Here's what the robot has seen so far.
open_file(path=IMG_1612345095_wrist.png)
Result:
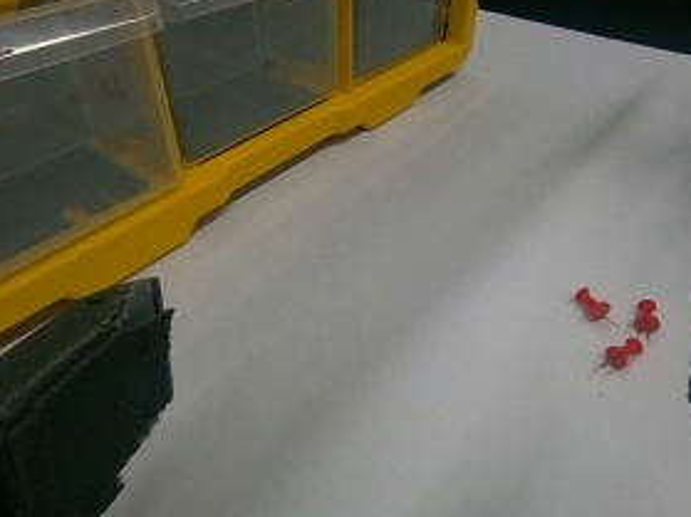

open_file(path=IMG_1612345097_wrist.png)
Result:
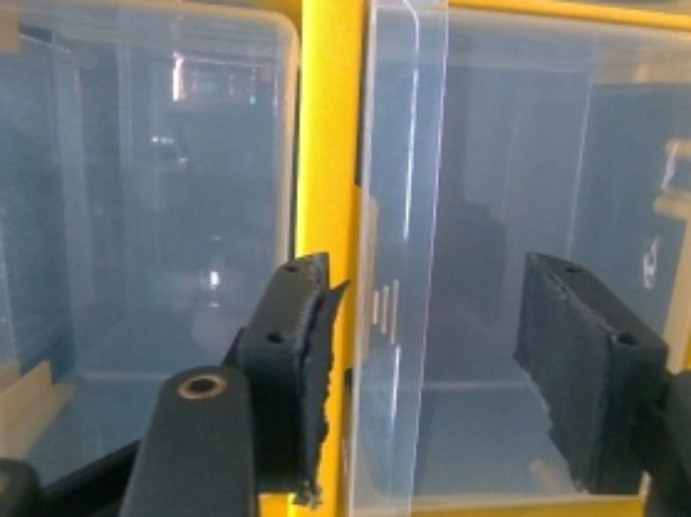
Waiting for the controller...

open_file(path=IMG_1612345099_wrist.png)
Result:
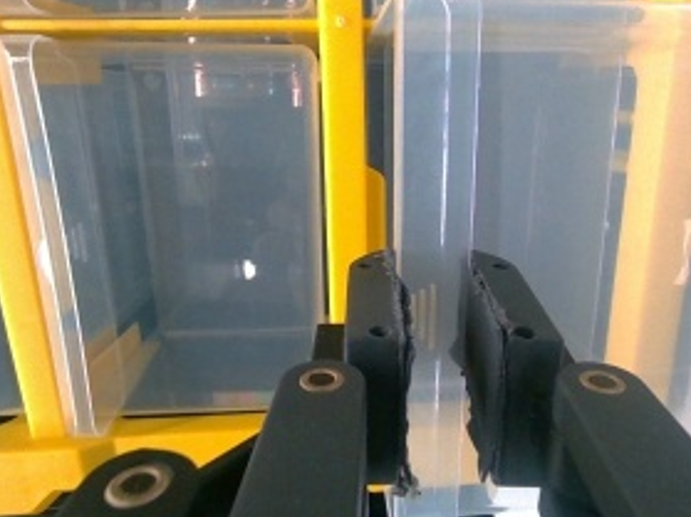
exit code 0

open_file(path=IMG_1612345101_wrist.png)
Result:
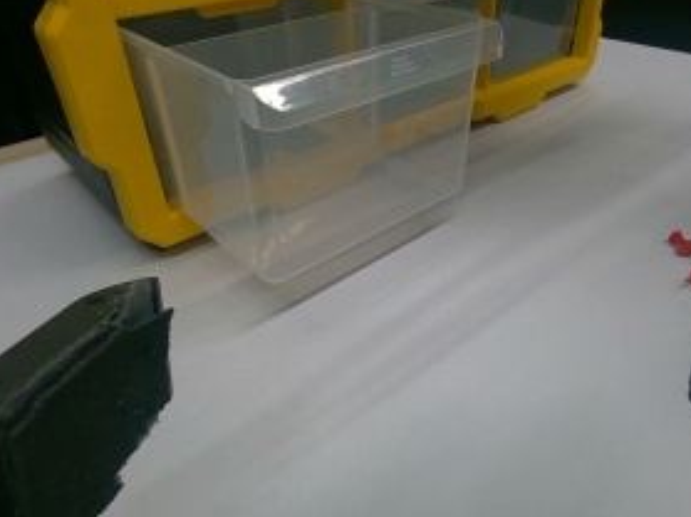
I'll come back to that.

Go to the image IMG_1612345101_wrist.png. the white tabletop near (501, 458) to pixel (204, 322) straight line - 0.13 m.
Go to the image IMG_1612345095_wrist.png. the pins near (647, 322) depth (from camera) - 0.21 m.
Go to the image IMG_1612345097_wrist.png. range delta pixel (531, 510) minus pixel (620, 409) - 0.07 m.
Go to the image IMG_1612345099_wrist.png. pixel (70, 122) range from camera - 0.16 m.
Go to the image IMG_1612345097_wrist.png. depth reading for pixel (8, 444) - 0.14 m.
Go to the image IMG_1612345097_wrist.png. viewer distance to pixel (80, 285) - 0.18 m.
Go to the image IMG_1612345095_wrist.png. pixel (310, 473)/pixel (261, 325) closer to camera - Pixel (310, 473).
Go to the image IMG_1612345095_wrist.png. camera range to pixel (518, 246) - 0.25 m.
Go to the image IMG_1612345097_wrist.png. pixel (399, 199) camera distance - 0.11 m.
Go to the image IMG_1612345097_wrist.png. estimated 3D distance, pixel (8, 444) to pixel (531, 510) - 0.13 m.
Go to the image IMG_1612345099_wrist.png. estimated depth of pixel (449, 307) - 0.10 m.
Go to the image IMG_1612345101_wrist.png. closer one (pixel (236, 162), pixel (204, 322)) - Pixel (236, 162).
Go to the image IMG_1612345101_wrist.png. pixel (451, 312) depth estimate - 0.23 m.
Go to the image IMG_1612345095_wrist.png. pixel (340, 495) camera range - 0.16 m.
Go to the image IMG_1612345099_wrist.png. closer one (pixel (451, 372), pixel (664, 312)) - Pixel (451, 372).
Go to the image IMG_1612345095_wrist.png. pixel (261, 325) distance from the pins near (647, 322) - 0.15 m.
